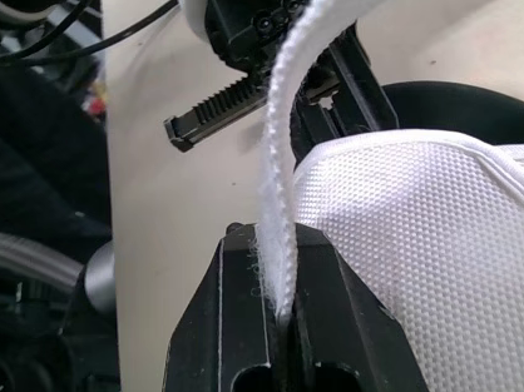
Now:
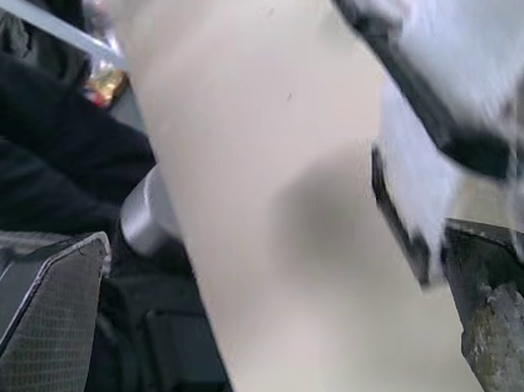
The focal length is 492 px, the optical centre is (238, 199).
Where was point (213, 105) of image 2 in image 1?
[181, 238]
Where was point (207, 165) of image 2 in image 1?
[163, 291]
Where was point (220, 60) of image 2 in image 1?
[196, 198]
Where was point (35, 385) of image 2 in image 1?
on the gripper
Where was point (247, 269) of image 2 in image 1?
out of view
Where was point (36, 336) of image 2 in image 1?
on the gripper
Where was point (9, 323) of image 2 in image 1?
on the gripper
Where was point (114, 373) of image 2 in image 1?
out of view
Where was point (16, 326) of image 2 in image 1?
on the gripper
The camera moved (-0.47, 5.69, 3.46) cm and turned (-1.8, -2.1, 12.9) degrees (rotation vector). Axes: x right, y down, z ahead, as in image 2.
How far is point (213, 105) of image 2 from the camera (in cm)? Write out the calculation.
In image 1: (181, 238)
Lens distortion: small
Without the rotation = (181, 238) rotated by (1.8, 2.1, -12.9) degrees = (208, 232)
Parallax in y = 232 - 105 = 127 px
Pixels from centre = 232 - 199 = 33 px
Depth = (focal length * move down - pixels from centre * move ahead) / parallax = (492 * 5.69 - 33 * 3.46) / 127 = (2799.48 - 114.18) / 127 = 2685.3 / 127 = 21.1 cm
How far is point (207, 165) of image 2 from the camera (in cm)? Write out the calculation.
In image 1: (163, 291)
Lens distortion: small
Without the rotation = (163, 291) rotated by (1.8, 2.1, -12.9) degrees = (202, 287)
Parallax in y = 287 - 165 = 122 px
Pixels from centre = 287 - 199 = 88 px
Depth = (focal length * move down - pixels from centre * move ahead) / parallax = (492 * 5.69 - 88 * 3.46) / 122 = (2799.48 - 304.48) / 122 = 2495 / 122 = 20.5 cm
